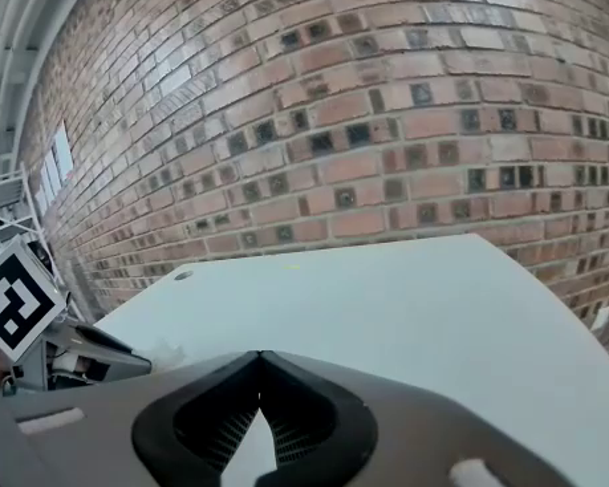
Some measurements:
Which is the far one, pixel 303,256 or pixel 401,324?
A: pixel 401,324
B: pixel 303,256
Answer: B: pixel 303,256
Calculate the distance from pixel 404,272 to pixel 201,210.
A: 87.2 centimeters
B: 50.4 centimeters
Answer: B: 50.4 centimeters
Looking at this photo, is pixel 404,272 or pixel 301,248 farther from where the picture was taken?
A: pixel 404,272
B: pixel 301,248
Answer: B: pixel 301,248
Pixel 390,283 or pixel 201,210: which one is nearer the camera?
A: pixel 201,210
B: pixel 390,283
Answer: B: pixel 390,283
